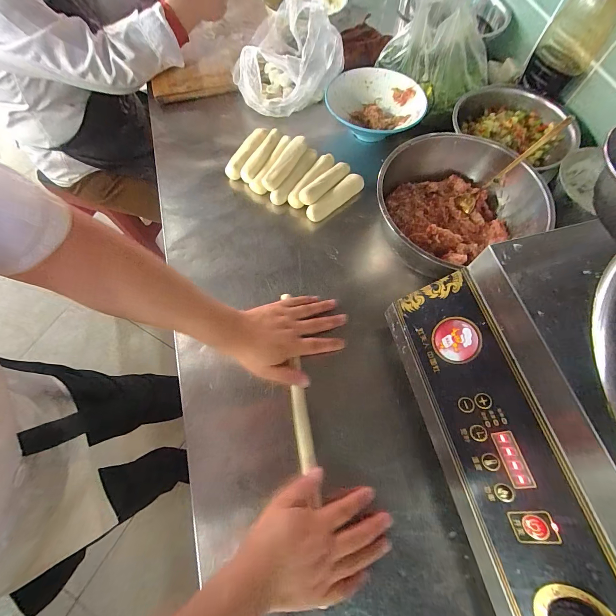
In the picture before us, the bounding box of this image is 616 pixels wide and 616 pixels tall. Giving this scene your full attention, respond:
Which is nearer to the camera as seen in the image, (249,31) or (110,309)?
(110,309)

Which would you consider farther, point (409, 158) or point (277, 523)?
point (409, 158)

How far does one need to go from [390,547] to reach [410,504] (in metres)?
0.056

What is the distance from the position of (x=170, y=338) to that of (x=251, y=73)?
112.6 cm

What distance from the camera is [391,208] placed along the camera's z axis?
1.654 feet

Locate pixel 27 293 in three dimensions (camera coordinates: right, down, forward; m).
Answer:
(-1.251, -0.069, 1.319)

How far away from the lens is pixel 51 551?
1.333 feet

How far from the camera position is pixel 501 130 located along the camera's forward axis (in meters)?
0.578

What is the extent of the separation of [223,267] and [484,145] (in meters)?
0.487

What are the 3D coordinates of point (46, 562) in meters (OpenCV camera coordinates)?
(-0.343, 0.333, 0.394)

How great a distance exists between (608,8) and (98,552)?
1.963 m

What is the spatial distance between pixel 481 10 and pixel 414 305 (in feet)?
2.775

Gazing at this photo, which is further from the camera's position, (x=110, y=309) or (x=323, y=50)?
(x=323, y=50)

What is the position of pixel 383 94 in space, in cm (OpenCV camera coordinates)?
(16.2, -46.2, 61.9)

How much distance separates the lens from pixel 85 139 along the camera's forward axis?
2.676 ft

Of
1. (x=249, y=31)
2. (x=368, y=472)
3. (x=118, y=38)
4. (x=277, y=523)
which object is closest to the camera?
(x=277, y=523)

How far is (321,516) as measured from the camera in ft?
1.173

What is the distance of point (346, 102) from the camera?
0.615 meters

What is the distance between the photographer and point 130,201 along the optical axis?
2.993 feet

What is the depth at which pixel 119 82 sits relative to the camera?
2.050ft

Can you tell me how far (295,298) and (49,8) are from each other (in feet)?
2.495

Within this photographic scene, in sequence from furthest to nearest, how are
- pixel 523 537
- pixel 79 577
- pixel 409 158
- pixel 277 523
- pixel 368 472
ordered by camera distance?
pixel 79 577 → pixel 409 158 → pixel 368 472 → pixel 277 523 → pixel 523 537

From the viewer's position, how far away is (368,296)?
59.6cm
